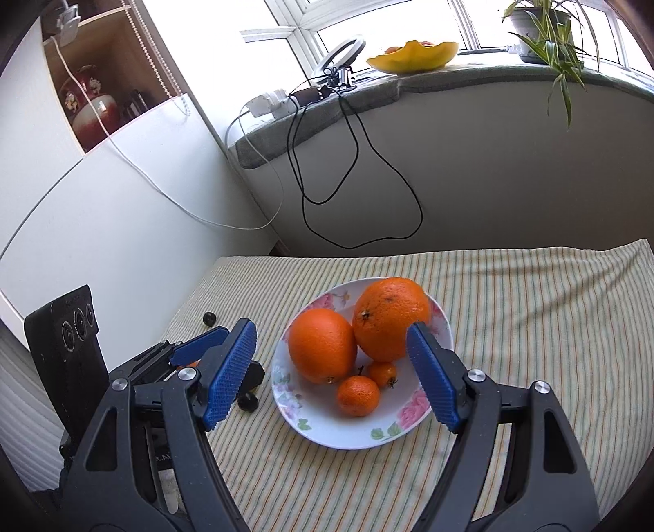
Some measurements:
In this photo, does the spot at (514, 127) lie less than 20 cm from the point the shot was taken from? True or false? False.
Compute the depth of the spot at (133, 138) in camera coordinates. 36.6 cm.
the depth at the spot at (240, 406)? 23.6 cm.
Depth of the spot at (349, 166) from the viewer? 47.5 cm.
